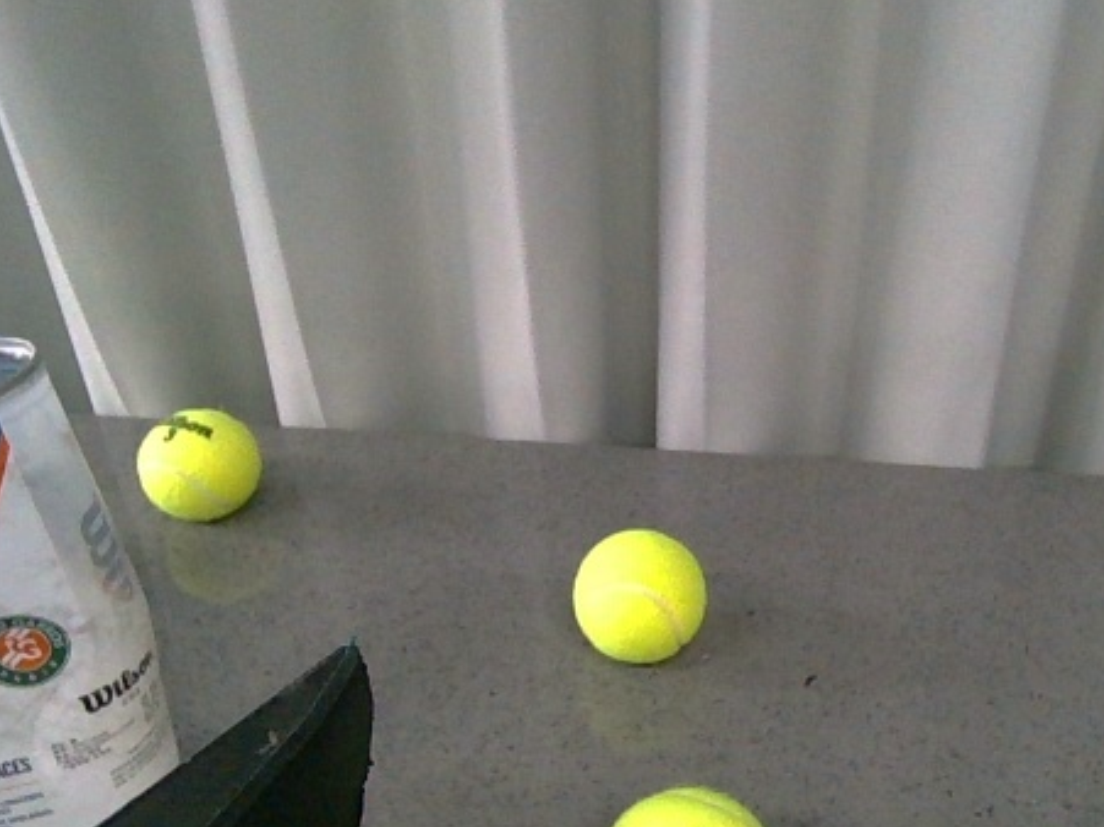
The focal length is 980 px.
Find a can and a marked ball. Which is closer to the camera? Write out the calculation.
Can: pixel (35, 730), depth ≈ 30.5 cm
Marked ball: pixel (199, 461), depth ≈ 57.8 cm
Compare the depths: 30.5 < 57.8
Answer: can
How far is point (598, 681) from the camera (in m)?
0.496
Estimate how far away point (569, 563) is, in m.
0.582
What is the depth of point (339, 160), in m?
0.630
